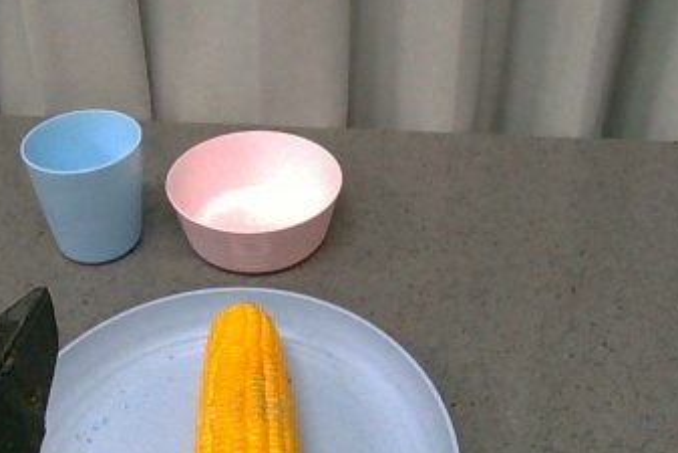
Question: Starting from the middle of the photo, should the arm slide right or left to touch the cup at (65, 147)?
(A) right
(B) left
Answer: B

Question: Moving the cup at (65, 147) away from the photo's centre by pulling: which side is the puller on, right or left?
(A) left
(B) right
Answer: A

